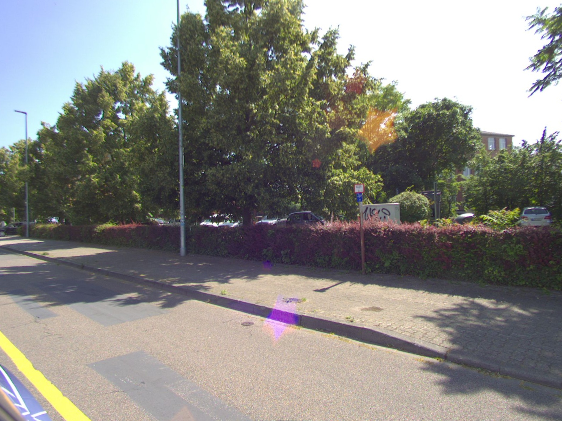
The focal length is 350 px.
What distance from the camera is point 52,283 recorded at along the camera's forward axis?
8.86 meters

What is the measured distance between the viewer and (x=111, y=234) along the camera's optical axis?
17334mm

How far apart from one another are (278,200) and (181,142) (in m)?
4.42

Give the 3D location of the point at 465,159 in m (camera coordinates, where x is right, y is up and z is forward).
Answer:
(10.46, 2.83, 19.61)

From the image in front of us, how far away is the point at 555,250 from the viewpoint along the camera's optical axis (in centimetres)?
574

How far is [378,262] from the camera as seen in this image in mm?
7774

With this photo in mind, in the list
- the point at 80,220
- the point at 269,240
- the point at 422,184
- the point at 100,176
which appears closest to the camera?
the point at 269,240

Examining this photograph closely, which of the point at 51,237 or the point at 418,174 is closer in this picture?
the point at 418,174

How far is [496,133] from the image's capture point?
56666 millimetres

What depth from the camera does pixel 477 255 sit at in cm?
646

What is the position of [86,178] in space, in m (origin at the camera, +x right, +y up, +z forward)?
(-10.64, 1.71, 19.42)

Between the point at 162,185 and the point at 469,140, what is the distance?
17.6 metres

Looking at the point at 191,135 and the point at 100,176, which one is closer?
the point at 191,135

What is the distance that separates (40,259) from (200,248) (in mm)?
7470

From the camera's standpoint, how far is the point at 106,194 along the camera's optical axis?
23.0 meters

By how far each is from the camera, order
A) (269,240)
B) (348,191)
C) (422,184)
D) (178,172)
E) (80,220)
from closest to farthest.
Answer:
1. (269,240)
2. (348,191)
3. (178,172)
4. (422,184)
5. (80,220)

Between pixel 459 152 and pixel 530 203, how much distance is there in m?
12.4

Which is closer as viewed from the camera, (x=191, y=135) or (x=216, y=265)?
(x=216, y=265)

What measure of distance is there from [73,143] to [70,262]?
11.2m

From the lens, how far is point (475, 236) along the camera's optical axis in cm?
650

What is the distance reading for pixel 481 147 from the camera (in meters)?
21.9

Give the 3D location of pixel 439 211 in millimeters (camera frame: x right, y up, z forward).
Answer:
(6970, -47, 15230)

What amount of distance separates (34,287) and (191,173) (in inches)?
234
